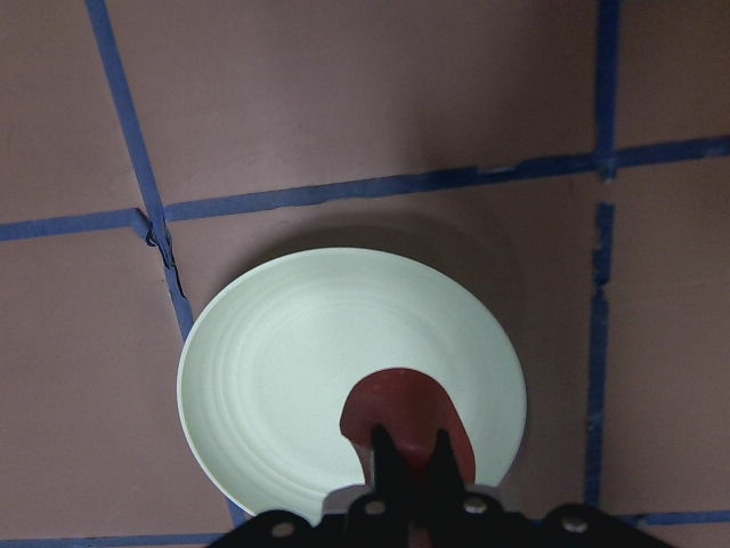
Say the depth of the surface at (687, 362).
31.3 cm.
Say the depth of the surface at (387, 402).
16.8 cm.
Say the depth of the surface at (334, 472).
34.6 cm.
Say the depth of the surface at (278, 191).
29.2 cm.
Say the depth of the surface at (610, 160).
27.4 cm.
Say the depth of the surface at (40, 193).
30.2 cm.
